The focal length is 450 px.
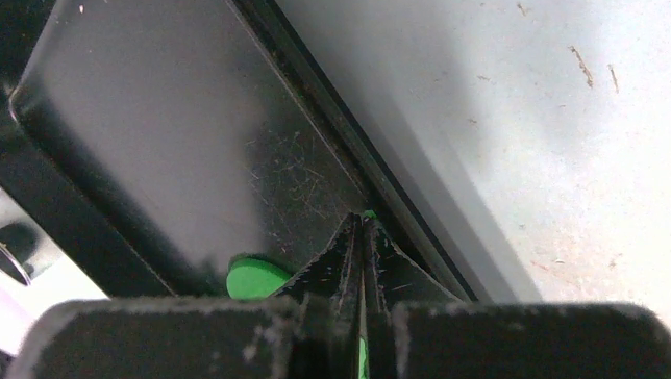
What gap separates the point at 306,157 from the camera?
0.149m

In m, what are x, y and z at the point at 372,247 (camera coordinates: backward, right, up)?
(-0.112, 0.009, -0.014)

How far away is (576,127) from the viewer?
0.099m

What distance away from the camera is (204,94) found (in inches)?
6.20

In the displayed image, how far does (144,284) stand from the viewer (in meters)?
0.282

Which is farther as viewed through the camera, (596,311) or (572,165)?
(572,165)

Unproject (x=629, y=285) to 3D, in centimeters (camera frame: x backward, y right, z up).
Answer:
(-11.7, 8.0, -2.6)

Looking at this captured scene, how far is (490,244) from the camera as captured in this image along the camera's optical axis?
0.438 feet

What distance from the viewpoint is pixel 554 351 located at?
32 mm

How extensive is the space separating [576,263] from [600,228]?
0.049 feet

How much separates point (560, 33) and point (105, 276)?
273 millimetres

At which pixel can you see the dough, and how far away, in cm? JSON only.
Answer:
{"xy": [251, 277], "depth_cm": 20.9}

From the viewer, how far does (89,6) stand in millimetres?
163

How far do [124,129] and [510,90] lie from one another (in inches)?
6.53

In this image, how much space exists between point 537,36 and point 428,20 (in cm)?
2.5

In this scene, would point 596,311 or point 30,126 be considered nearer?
point 596,311

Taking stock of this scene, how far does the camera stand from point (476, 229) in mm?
133

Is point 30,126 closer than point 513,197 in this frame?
No
